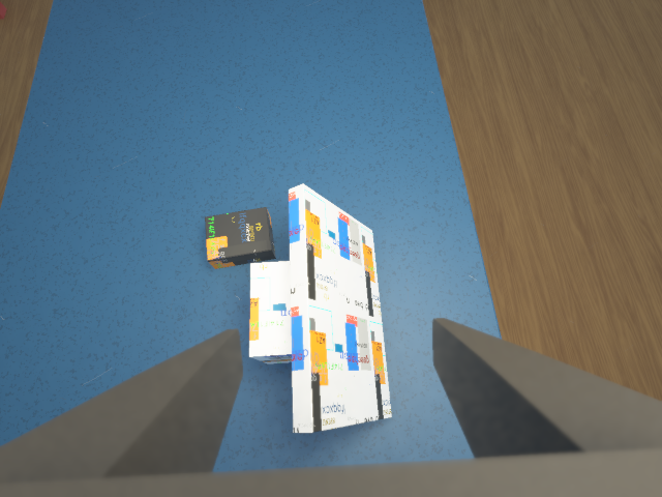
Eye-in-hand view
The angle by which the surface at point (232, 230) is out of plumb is 90°.
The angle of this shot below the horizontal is 69°.
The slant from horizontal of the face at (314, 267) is 59°.
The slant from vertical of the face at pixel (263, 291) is 90°.
